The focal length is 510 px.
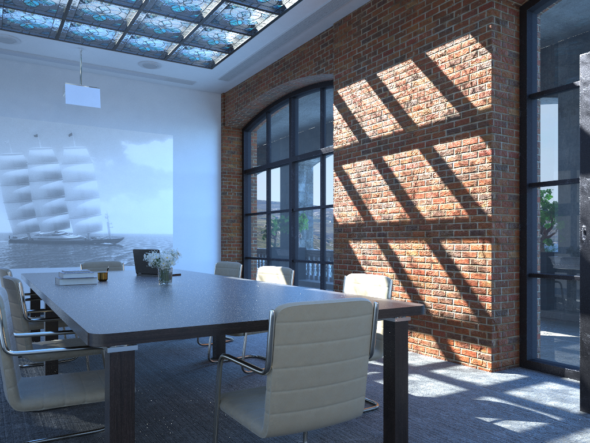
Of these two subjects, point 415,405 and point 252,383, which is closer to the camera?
point 415,405

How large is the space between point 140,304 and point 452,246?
10.4ft

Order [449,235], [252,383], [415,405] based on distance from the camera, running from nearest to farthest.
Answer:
[415,405], [252,383], [449,235]

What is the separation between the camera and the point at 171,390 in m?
4.01

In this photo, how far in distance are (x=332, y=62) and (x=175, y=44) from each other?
7.76ft

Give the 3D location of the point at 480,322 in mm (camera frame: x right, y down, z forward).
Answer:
(1695, 739, 4670)

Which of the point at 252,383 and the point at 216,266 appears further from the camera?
the point at 216,266

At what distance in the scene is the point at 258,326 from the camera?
233cm

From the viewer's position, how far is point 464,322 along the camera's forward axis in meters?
4.83

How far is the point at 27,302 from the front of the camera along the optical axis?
8086 mm

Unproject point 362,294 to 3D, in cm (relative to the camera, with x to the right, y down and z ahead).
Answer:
(51, 40, 385)

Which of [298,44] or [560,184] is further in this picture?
[298,44]

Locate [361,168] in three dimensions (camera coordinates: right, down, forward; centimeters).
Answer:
(80, -89, 614)

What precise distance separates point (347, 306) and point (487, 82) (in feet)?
10.9

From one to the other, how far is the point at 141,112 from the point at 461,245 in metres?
6.42

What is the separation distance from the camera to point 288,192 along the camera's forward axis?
8576mm

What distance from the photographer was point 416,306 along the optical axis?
285 cm

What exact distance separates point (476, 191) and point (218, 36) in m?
4.33

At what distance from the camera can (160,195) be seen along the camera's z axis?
30.2 ft

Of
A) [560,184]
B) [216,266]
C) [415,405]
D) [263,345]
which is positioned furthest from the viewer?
[216,266]

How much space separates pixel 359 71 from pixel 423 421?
430 cm

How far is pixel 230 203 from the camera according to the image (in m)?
9.79

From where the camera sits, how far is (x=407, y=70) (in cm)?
547
